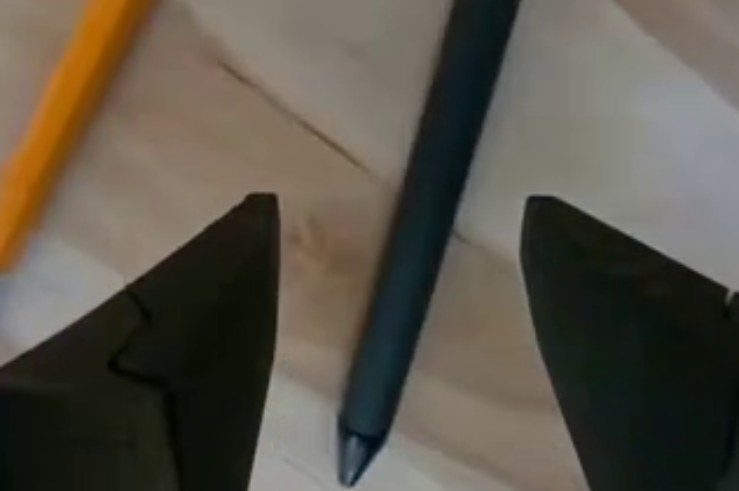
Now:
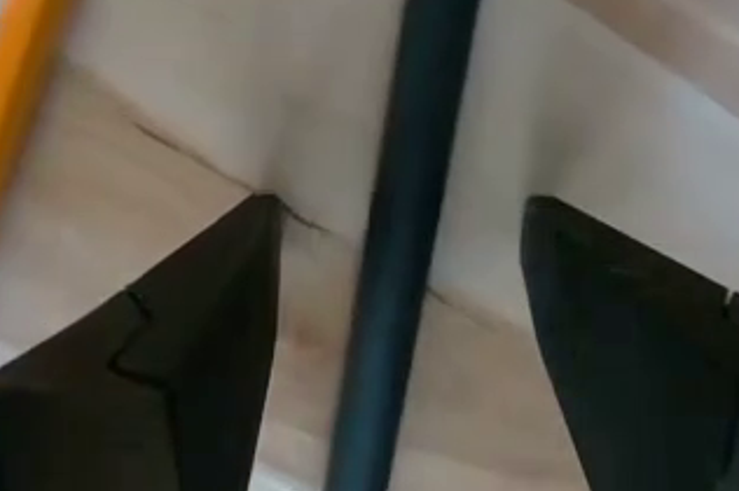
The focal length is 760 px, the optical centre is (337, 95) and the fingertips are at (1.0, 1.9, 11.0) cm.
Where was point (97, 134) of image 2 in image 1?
[182, 65]
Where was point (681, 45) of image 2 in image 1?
[686, 35]
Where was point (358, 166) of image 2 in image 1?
[401, 121]
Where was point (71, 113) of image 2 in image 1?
[162, 44]
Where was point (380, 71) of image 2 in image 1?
[430, 40]
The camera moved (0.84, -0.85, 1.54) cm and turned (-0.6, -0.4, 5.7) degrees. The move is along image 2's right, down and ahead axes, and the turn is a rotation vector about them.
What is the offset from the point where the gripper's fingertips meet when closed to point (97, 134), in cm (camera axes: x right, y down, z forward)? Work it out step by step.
In image 1: (182, 65)
Lens distortion: small
Corrected for the turn = (182, 65) rotated by (0.6, 0.4, -5.7) degrees = (185, 72)
Parallax in x = 185 - 97 = 88 px
Pixels from centre = 185 - 337 = -152 px
Depth = (focal length · move right - pixels from centre · move ahead) / parallax = (760 · 0.84 - (-152) · 1.54) / 88 = (638.4 - (-234.08)) / 88 = 872.48 / 88 = 9.9 cm
Right of the camera = (x - centre x) · depth / focal length = (97 - 337) · 9.9 / 760 = -3.1 cm
Down from the camera = (y - centre y) · depth / focal length = (134 - 95) · 9.9 / 760 = 0.5 cm
From the fingertips = (right, down, depth) - fingertips = (-3.1, 0.5, 9.9) - (1.0, 1.9, 11.0) = (-4.1, -1.4, -1.1) cm
If I closed now, would that point be between the fingertips? maybe
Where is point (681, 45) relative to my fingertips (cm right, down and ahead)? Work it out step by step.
In image 1: (686, 35)
Lens distortion: small
Corrected for the turn = (686, 35) rotated by (0.6, 0.4, -5.7) degrees = (685, -8)
Parallax in y = -8 - 45 = -53 px
Pixels from centre = -8 - 95 = -103 px
Depth = (focal length · move down - pixels from centre · move ahead) / parallax = (760 · (-0.85) - (-103) · 1.54) / (-53) = (-646 - (-158.62)) / (-53) = -487.38 / (-53) = 9.2 cm
Right of the camera = (x - centre x) · depth / focal length = (681 - 337) · 9.2 / 760 = 4.2 cm
Down from the camera = (y - centre y) · depth / focal length = (45 - 95) · 9.2 / 760 = -0.6 cm
From the fingertips = (right, down, depth) - fingertips = (4.2, -0.6, 9.2) - (1.0, 1.9, 11.0) = (3.2, -2.5, -1.8) cm
If I closed now, would that point be between the fingertips? no
